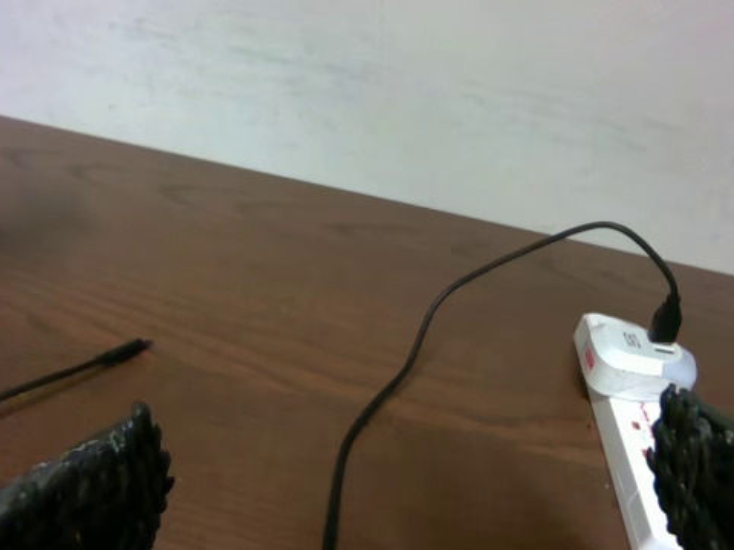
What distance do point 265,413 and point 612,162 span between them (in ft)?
1.523

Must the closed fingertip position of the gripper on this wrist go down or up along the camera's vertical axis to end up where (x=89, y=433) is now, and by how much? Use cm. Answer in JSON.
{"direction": "down", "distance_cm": 5.4}

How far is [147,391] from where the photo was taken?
317 mm

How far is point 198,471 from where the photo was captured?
27.3 centimetres

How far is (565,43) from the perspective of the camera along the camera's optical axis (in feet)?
1.632

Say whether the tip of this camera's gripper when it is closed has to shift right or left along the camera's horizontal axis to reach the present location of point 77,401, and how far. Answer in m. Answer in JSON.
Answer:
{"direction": "left", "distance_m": 0.178}

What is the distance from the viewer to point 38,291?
0.389 metres

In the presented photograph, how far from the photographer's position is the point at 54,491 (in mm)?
72

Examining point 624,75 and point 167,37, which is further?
point 167,37

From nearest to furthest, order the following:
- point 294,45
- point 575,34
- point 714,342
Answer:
1. point 714,342
2. point 575,34
3. point 294,45

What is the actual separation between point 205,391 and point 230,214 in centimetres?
25.6

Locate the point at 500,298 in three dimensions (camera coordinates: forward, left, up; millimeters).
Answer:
(459, -126, -22)

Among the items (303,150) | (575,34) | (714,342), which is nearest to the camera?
(714,342)

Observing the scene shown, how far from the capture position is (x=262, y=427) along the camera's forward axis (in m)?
0.303

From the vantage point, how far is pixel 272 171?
0.637 metres

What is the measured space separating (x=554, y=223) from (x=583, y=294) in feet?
0.439

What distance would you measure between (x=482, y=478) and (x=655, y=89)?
44.8cm

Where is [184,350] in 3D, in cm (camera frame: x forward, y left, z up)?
(35.3, 12.6, -5.3)

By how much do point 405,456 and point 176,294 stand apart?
0.747 ft

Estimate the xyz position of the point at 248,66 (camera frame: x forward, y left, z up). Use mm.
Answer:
(578, 135, 240)

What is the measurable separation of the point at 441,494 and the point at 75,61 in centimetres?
64.9

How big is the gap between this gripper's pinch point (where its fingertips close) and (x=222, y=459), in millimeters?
216

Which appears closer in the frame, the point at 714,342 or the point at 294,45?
the point at 714,342

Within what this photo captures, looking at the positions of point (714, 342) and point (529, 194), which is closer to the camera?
point (714, 342)

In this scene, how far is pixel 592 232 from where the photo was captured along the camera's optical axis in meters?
0.588

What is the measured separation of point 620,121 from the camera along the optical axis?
522 millimetres

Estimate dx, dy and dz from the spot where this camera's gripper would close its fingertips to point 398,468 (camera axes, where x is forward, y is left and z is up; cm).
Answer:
(19.3, -1.3, -7.8)
